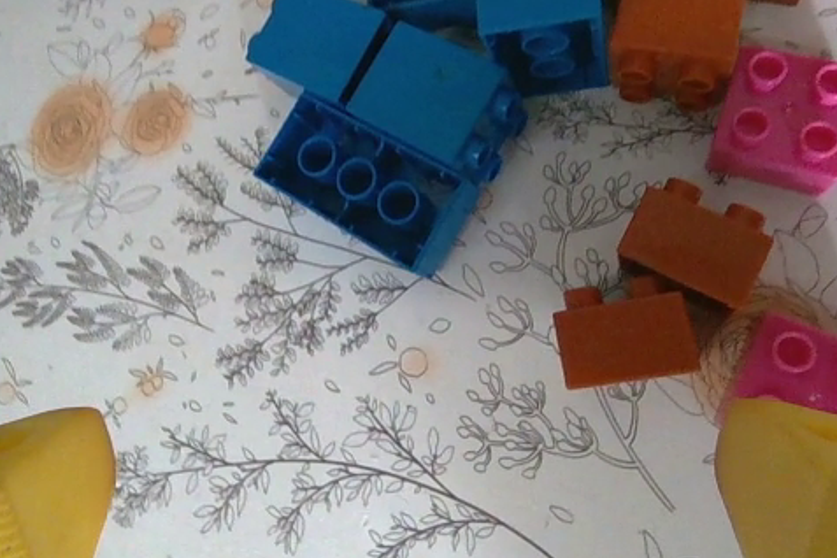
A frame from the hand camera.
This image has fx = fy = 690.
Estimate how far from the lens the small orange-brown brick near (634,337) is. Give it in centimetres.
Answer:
I'd estimate 16.3 cm.
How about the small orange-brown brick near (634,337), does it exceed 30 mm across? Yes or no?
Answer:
No
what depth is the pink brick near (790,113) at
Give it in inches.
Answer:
It's about 7.0 in away.
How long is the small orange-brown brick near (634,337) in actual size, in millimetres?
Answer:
My estimate is 31 mm.
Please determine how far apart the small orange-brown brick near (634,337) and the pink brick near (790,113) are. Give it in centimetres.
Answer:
Around 7.3 cm.
